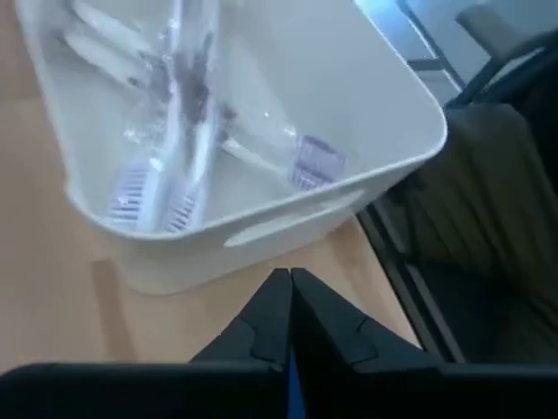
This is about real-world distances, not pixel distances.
The straight-line distance between the spot at pixel (258,83) and the spot at pixel (76,32) is 10.8 centimetres.
The straight-line distance between the spot at pixel (78,244) and the spot at pixel (83,329) is 3.9 centimetres.
The straight-line distance between the spot at pixel (341,289) and the spot at pixel (294,326) is 11.3 centimetres.
The extra depth of the spot at pixel (64,347) over the spot at pixel (294,326) is 5.9 centimetres.
The picture puts the spot at pixel (76,32) at a depth of 20.2 centimetres.
The camera sees the spot at pixel (341,289) at a depth of 19.7 centimetres.
Of the spot at pixel (258,83) and the spot at pixel (78,244), the more remote from the camera is the spot at pixel (258,83).
